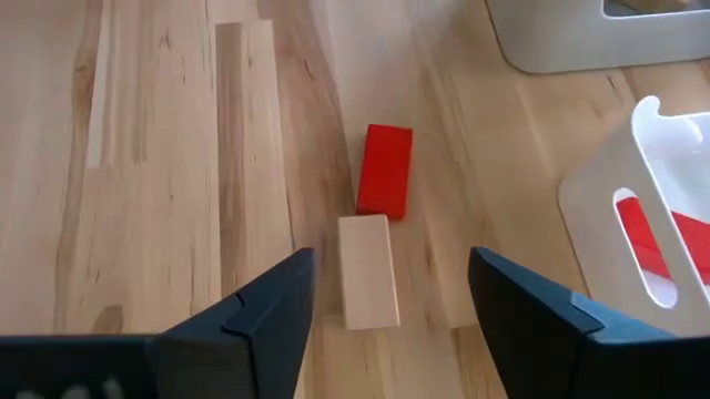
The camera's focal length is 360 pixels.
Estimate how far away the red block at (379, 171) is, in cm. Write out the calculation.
Real span ≈ 3.1 cm
Edge pixels: (361, 170), (408, 174)
Span in pixels = √((408 - 361)² + (174 - 170)²) = 47 px
Distance = focal length · real span / span in pixels = 360 · 3.1 / 47 = 23.7 cm
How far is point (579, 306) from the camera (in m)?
0.07
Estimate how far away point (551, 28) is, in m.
0.24
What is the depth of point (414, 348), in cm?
21.3
